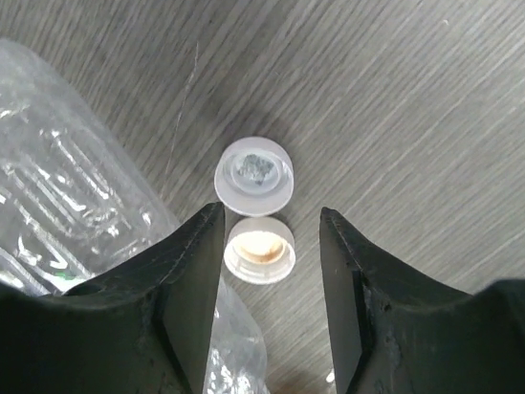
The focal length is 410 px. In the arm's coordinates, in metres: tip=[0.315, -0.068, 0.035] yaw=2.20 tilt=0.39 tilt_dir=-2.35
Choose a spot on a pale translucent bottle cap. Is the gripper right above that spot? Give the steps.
Pale translucent bottle cap: at (253, 179)
Going straight down, the gripper lands at: (272, 194)
Gap right in the image ≈ -0.008 m
Gap up in the image ≈ 0.004 m
Image right, in the arm's axes = (cos(yaw), sin(yaw)) = (cos(2.20), sin(2.20)) = (-0.589, 0.808)
Image up, in the arm's axes = (-sin(yaw), cos(yaw)) = (-0.808, -0.589)
Move = gap right * image right + gap up * image up = -0.008 * (-0.589, 0.808) + 0.004 * (-0.808, -0.589) = (0.001, -0.009) m
New position = tip + move = (0.315, -0.068) + (0.001, -0.009) = (0.316, -0.077) m
Distance to move = sqrt(0.001^2 + (-0.009)^2) = 0.009 m
Lined up (within 0.02 m)? 0.009 < 0.02, so yes
